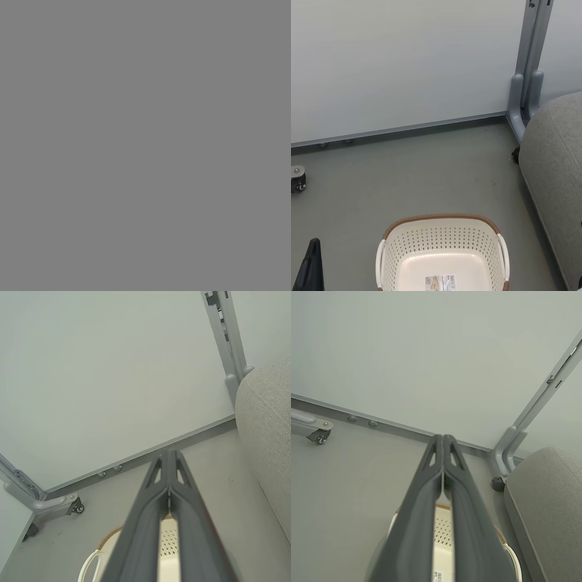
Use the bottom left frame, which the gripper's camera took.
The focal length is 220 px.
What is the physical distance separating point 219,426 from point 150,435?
0.302 meters

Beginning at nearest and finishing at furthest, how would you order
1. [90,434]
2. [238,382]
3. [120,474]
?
[238,382] < [90,434] < [120,474]

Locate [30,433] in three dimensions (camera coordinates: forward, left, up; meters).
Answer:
(0.886, 0.449, 0.012)

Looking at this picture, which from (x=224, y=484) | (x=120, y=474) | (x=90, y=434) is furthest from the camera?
(x=120, y=474)

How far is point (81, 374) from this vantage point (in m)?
0.760

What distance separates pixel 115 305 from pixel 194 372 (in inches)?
12.64

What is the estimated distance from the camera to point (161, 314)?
65.6 cm

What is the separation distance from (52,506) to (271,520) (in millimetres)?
797

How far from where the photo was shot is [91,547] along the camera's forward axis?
2.448ft

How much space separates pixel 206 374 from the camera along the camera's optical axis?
742 mm

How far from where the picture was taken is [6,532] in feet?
2.611

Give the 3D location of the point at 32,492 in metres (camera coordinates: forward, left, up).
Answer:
(1.009, 0.507, -0.253)

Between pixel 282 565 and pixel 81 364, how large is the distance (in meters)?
0.783

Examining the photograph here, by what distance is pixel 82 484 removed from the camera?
1071 millimetres

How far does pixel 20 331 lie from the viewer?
0.693m

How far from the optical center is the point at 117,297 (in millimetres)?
639

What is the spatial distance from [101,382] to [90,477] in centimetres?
50.1

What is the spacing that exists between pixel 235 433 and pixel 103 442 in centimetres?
52.7

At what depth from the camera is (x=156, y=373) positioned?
29.45 inches

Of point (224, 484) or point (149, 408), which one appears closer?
point (224, 484)

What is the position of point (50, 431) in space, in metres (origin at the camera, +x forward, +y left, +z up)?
(0.878, 0.368, 0.020)

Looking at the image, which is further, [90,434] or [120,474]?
[120,474]

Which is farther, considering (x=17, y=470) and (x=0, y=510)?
(x=17, y=470)
